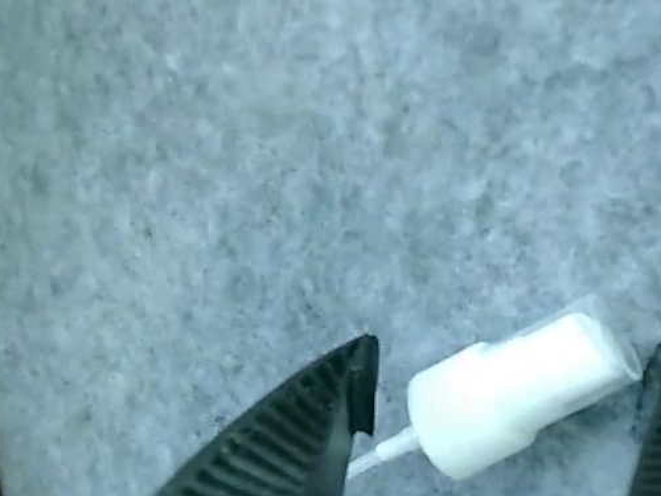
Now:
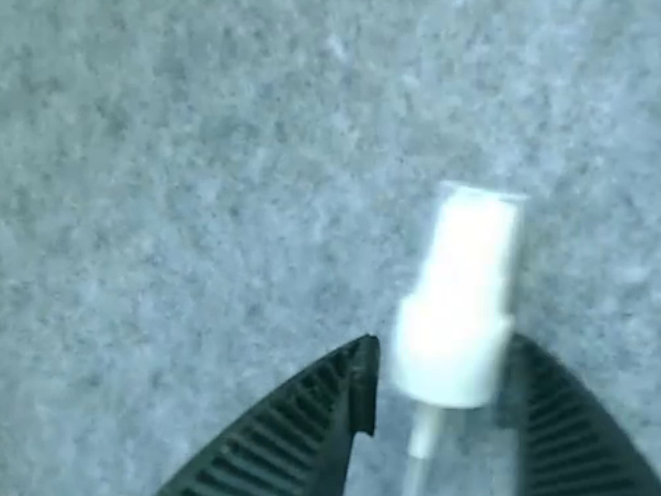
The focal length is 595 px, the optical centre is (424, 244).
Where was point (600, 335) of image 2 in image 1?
[466, 257]
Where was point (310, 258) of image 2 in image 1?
[216, 257]
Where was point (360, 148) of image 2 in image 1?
[227, 146]
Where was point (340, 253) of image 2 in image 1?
[238, 245]
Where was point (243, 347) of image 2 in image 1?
[188, 353]
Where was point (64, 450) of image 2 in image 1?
[79, 486]
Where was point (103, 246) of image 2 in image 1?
[60, 295]
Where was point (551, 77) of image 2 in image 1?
[357, 33]
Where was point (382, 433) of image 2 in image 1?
hidden
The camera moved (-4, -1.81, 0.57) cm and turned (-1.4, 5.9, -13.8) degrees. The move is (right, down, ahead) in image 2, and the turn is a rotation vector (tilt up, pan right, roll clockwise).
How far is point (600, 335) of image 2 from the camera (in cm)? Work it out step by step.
Same point in image 1: (466, 257)
Lens distortion: small
Without the rotation = (466, 257) rotated by (1.4, -5.9, 13.8) degrees = (403, 245)
Disparity in x = 403 - 600 = -197 px
Pixels from centre = 403 - 424 = -21 px
Depth = (focal length * move right - pixels from centre * move ahead) / disparity = (595 * (-4) - (-21) * 0.57) / (-197) = (-2380 - (-11.97)) / (-197) = -2368.03 / (-197) = 12.0 cm
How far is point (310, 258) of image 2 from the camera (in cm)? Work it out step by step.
Same point in image 1: (216, 257)
Lens distortion: small
Without the rotation = (216, 257) rotated by (1.4, -5.9, 13.8) degrees = (150, 183)
Disparity in x = 150 - 310 = -160 px
Pixels from centre = 150 - 424 = -274 px
Depth = (focal length * move right - pixels from centre * move ahead) / disparity = (595 * (-4) - (-274) * 0.57) / (-160) = (-2380 - (-156.18)) / (-160) = -2223.82 / (-160) = 13.9 cm
